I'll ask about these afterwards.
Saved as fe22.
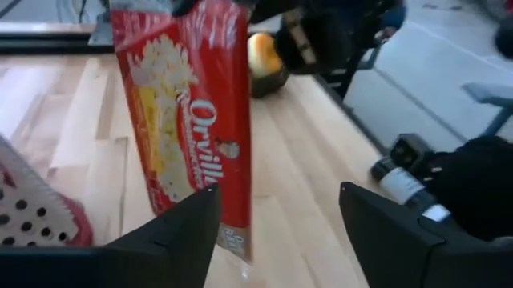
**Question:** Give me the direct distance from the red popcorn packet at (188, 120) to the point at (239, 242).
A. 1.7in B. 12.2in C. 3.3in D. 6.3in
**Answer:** C

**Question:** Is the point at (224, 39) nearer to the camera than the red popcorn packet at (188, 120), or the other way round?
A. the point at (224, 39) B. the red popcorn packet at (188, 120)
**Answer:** A

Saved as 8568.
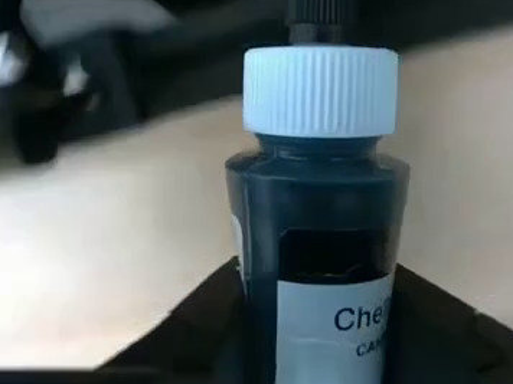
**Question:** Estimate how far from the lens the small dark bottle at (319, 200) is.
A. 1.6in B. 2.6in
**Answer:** B

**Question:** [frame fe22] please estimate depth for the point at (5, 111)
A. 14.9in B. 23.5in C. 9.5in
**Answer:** A

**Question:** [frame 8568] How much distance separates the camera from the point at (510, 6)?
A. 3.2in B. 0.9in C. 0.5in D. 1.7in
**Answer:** A

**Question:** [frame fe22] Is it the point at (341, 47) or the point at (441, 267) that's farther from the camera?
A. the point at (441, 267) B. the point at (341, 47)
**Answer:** B

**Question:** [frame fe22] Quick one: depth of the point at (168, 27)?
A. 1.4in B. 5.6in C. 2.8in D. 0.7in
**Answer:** B

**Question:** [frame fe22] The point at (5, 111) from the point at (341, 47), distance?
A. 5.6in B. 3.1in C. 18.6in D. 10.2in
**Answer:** C

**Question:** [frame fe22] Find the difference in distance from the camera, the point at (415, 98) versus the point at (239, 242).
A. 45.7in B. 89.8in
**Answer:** B

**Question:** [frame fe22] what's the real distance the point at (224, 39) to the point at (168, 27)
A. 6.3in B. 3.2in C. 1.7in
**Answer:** C

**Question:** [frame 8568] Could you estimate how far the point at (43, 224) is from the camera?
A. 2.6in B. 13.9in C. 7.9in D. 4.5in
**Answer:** D

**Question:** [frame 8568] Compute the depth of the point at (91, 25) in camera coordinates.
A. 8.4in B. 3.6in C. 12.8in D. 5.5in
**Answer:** B

